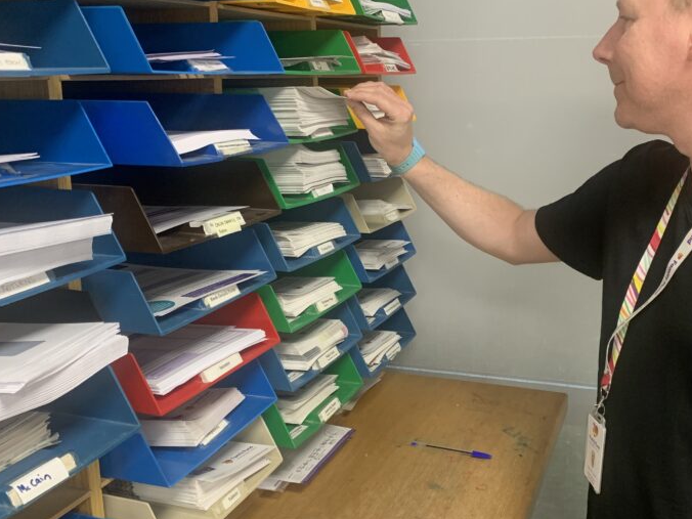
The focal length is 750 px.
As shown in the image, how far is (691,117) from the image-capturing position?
1.04 m

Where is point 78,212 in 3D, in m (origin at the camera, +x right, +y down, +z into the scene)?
(-0.34, -0.06, 1.00)

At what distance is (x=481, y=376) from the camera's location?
2.23m

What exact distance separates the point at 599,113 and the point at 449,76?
425mm

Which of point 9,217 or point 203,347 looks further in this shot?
point 203,347

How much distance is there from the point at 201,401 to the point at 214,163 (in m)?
0.42

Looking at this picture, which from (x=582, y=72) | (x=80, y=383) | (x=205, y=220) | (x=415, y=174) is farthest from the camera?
(x=582, y=72)

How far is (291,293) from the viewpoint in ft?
4.97

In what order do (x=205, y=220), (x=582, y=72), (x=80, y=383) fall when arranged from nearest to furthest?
(x=80, y=383), (x=205, y=220), (x=582, y=72)

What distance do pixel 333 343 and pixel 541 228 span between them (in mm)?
504

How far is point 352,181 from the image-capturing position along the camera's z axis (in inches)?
64.6

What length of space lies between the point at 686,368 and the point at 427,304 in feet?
4.13

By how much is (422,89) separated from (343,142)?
1.82ft

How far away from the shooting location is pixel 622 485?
1.15m

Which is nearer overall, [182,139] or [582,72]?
[182,139]

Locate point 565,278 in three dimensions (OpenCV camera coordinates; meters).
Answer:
(0.62, 0.05, 2.07)

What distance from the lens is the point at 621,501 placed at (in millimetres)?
1156

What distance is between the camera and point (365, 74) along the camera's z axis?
5.53 ft

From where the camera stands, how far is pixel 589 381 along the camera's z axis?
2091mm

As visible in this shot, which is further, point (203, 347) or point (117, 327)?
point (203, 347)

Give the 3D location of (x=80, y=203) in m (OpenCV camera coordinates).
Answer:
(-0.34, -0.07, 0.99)

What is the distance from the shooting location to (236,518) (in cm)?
147

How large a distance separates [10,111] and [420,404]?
4.17ft
